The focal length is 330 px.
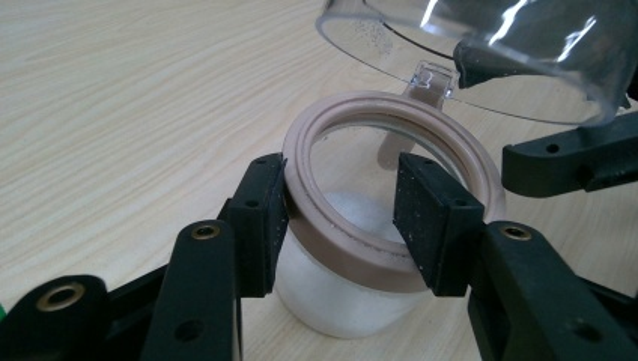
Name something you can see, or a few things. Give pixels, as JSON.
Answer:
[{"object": "jar", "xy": [354, 300]}]

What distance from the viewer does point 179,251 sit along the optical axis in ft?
0.215

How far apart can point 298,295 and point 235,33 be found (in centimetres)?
26.2

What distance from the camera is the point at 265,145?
0.762 feet

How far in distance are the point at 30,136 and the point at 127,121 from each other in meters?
0.056

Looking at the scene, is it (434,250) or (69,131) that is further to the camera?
(69,131)

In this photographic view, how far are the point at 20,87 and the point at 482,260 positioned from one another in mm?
305

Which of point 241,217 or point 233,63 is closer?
point 241,217

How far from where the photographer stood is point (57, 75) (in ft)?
0.795

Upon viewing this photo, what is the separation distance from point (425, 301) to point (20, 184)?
240 mm

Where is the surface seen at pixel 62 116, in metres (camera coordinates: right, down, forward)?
(-0.174, -0.043, 0.220)

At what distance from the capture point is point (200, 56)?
0.925 feet

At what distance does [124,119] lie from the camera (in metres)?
0.226

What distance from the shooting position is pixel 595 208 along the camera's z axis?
0.801ft

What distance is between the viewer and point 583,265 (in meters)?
0.211

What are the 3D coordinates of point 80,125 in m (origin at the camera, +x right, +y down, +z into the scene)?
(-0.160, -0.037, 0.218)

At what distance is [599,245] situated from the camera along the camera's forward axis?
0.731 ft
